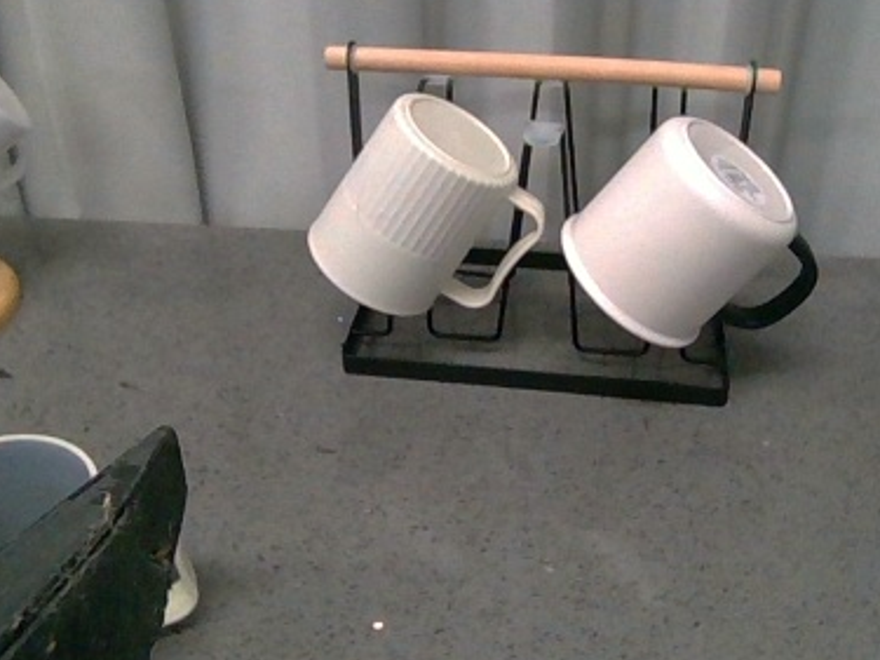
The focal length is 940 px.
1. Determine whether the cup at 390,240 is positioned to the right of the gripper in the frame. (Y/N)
N
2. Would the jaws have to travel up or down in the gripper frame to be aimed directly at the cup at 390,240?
down
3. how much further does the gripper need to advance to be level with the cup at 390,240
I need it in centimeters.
34.5 centimeters
